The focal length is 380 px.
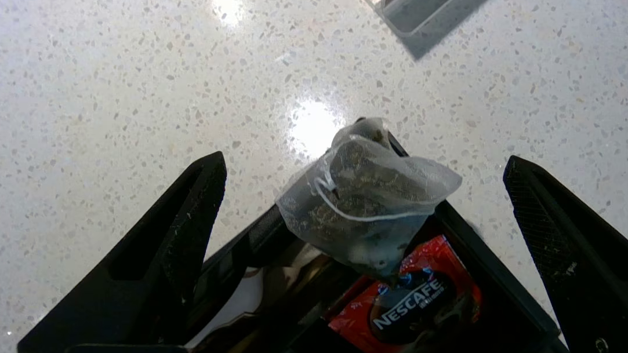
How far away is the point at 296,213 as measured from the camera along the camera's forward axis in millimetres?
122

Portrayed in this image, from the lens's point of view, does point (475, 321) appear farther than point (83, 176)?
No

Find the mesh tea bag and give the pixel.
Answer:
(363, 197)

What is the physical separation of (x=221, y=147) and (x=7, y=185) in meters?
0.140

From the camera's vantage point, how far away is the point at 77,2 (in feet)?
0.840

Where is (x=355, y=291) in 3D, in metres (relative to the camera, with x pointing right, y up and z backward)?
(0.018, -0.050, -0.162)

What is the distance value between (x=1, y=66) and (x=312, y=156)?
211mm

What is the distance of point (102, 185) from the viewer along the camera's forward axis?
0.245 m

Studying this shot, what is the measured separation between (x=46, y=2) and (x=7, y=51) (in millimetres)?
41

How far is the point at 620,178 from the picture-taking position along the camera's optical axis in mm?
216

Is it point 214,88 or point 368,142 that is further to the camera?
point 214,88

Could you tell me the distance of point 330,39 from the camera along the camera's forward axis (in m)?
0.239

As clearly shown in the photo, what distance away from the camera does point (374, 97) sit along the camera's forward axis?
9.23 inches

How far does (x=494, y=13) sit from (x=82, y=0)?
0.869 ft

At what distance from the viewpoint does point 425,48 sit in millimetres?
233

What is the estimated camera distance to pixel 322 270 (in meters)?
0.162

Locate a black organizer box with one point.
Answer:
(485,250)

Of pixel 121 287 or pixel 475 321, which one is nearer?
pixel 121 287

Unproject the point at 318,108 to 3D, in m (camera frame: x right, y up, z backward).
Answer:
(0.003, 0.043, -0.237)
